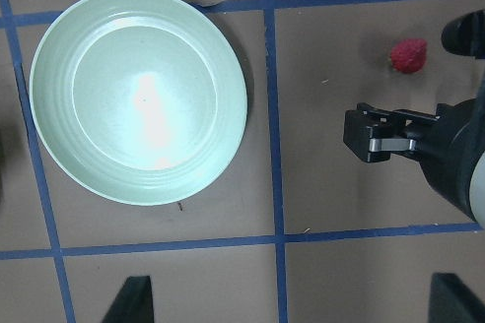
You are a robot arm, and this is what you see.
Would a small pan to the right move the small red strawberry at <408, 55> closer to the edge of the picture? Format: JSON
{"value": "no"}
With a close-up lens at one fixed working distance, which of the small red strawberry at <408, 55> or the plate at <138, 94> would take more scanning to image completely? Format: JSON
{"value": "the plate"}
